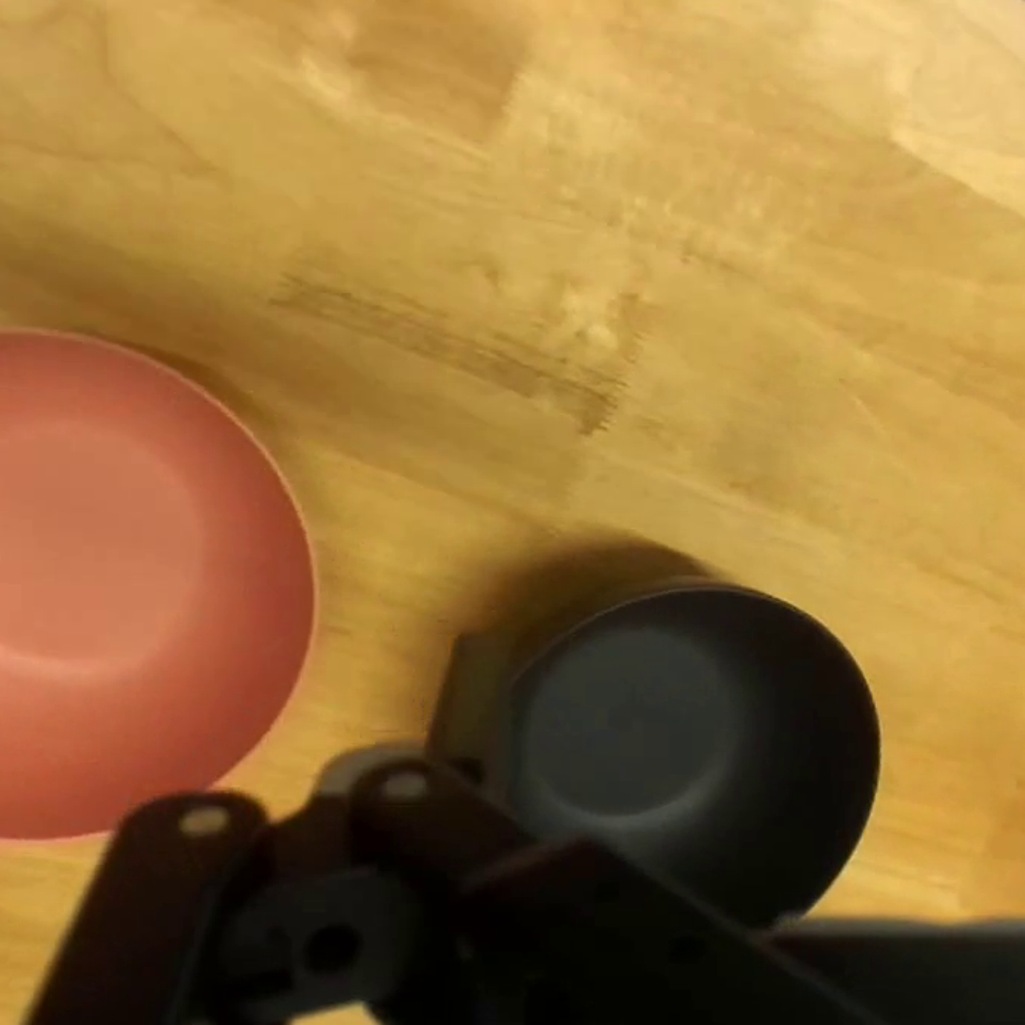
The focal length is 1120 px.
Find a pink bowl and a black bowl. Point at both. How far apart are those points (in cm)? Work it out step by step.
Pink bowl: at (23, 580), depth ≈ 40.3 cm
Black bowl: at (671, 717), depth ≈ 48.7 cm
Difference across the image ≈ 24.6 cm
Depth difference = 48.7 − 40.3 = 8.4 cm
Straight-line distance = √(difference across the image² + depth difference²) = √(24.6² + 8.4²) = 26.0 cm
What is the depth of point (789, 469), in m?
0.47
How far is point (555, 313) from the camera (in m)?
0.43
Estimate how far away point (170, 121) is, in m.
0.38
